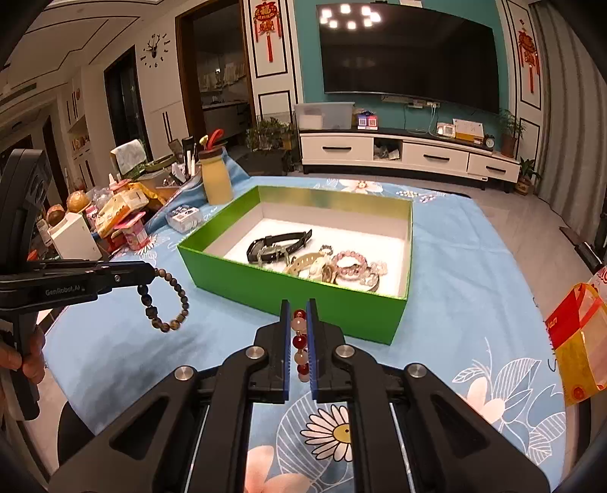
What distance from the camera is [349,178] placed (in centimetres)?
182.5

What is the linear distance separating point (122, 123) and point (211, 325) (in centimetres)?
427.5

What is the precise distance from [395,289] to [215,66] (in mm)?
4645

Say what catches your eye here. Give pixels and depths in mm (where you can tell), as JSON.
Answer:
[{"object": "box", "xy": [288, 288], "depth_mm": 223}, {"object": "pink bead bracelet", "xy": [349, 263]}, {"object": "black watch", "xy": [279, 242]}]

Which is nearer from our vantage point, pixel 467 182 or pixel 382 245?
pixel 382 245

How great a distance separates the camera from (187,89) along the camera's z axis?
6.569ft

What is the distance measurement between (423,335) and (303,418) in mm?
153

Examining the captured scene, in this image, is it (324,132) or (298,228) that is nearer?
(298,228)

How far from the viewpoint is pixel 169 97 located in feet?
6.764

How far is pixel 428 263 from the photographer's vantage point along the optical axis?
30.9 centimetres

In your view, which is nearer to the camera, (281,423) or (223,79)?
(281,423)

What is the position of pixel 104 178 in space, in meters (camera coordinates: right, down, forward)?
(-3.042, -1.067, 2.571)

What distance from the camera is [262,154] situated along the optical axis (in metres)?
1.884

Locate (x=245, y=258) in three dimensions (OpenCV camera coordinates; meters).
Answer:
(-0.086, 0.019, 0.359)

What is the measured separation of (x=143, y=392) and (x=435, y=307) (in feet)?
1.169

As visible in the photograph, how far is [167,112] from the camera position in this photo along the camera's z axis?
2.196 metres

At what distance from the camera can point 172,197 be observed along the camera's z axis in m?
0.488

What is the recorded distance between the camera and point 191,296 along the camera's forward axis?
30.0 cm
